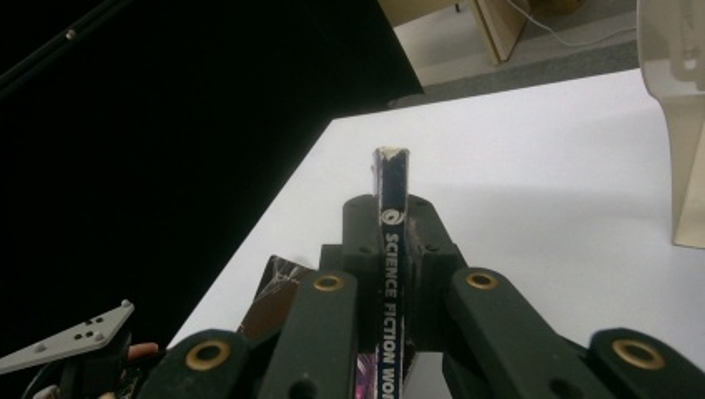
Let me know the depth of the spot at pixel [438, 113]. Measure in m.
Close to 0.454 m.
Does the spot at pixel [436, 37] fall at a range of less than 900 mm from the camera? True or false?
false
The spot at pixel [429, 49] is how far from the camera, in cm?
Roughly 212.0 cm.
